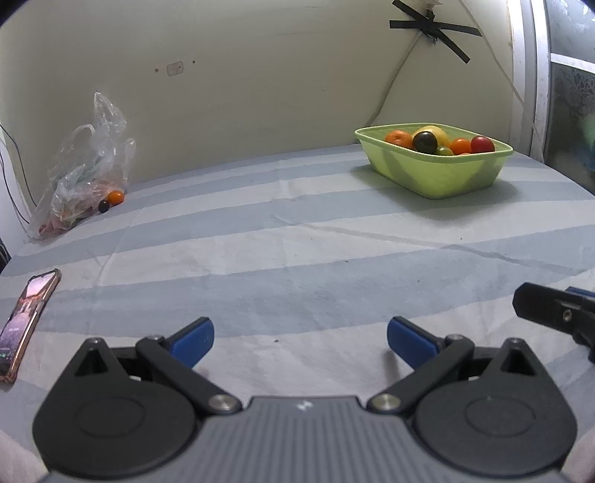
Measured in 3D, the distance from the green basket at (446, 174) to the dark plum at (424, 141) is five centimetres.
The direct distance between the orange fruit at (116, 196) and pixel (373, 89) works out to fifty-three centimetres.
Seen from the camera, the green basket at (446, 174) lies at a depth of twenty-four centimetres.
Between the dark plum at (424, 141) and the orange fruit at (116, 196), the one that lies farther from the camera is the orange fruit.
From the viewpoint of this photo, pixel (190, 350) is eleven centimetres away.
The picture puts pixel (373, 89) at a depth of forty-five centimetres.
